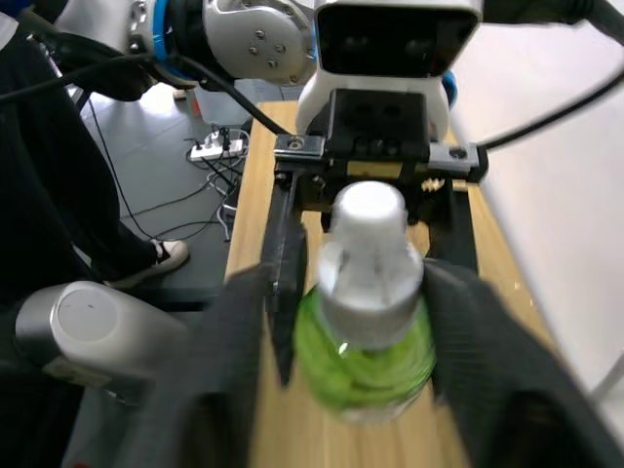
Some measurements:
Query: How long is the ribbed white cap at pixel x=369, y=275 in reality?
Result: ~0.042 m
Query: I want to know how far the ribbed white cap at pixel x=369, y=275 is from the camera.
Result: ~0.090 m
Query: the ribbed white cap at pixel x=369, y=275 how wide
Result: ~0.025 m
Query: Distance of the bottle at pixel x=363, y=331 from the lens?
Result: ~0.095 m
